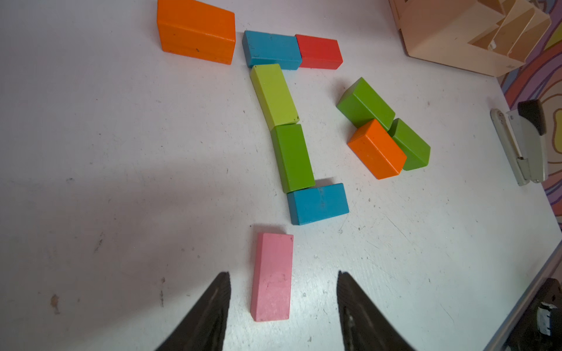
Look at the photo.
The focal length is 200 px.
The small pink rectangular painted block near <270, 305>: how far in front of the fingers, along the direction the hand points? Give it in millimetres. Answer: 29
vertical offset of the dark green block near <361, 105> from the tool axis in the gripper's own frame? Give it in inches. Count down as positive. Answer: -2.0
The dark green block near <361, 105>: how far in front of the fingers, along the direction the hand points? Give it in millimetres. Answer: 166
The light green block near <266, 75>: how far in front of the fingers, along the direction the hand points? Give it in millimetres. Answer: 151
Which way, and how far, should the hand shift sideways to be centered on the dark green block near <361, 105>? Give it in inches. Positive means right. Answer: +3.5
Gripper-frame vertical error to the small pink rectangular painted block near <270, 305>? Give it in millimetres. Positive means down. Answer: +66
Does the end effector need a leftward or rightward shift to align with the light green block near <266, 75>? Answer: left
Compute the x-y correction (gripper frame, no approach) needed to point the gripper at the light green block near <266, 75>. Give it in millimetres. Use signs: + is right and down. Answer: [-15, -81]
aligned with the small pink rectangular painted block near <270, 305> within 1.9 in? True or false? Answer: False
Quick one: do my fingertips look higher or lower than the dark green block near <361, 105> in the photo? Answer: Lower
